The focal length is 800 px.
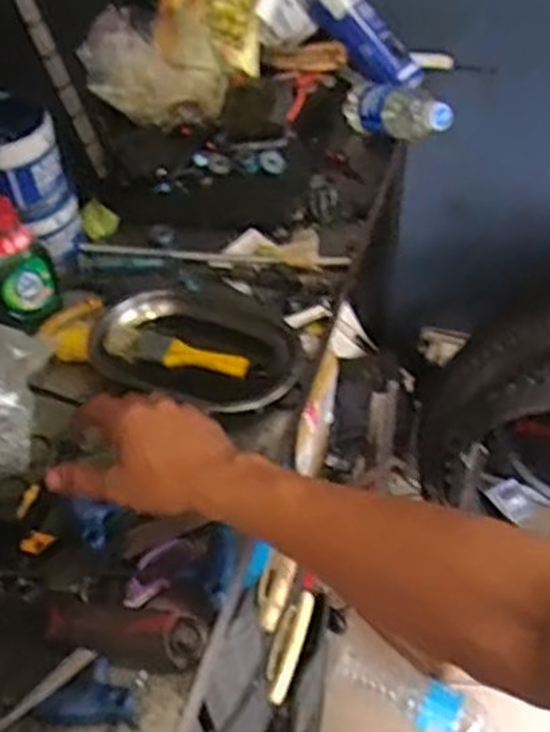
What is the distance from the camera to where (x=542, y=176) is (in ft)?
4.316

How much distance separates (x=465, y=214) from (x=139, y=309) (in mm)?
750

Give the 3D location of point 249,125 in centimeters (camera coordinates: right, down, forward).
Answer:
(-3.6, -34.0, 115.4)

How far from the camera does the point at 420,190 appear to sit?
4.584 feet

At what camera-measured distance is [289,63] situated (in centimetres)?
110.6

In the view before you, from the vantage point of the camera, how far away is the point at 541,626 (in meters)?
0.387

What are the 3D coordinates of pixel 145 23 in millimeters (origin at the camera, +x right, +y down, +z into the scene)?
(-174, -463, 1108)

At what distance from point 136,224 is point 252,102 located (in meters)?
0.272

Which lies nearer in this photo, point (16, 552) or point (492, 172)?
point (16, 552)

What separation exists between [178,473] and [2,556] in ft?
0.811

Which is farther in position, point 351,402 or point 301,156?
point 351,402

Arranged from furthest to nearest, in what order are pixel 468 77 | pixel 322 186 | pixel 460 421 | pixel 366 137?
1. pixel 460 421
2. pixel 468 77
3. pixel 366 137
4. pixel 322 186

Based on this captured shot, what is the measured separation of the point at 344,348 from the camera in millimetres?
1546

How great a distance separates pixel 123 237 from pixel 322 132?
0.977ft

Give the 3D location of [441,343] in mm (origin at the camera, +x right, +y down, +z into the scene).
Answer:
(323, -44, 1562)

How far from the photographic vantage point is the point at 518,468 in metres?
1.663

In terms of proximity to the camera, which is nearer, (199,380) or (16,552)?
(16,552)

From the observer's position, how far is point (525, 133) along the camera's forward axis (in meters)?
1.283

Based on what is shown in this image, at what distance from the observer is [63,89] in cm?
90.6

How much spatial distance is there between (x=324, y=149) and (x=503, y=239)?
47.8 cm

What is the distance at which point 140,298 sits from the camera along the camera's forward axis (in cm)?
85.8

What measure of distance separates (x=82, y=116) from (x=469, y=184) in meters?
0.703

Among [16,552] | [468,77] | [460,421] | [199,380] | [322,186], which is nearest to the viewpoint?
[16,552]
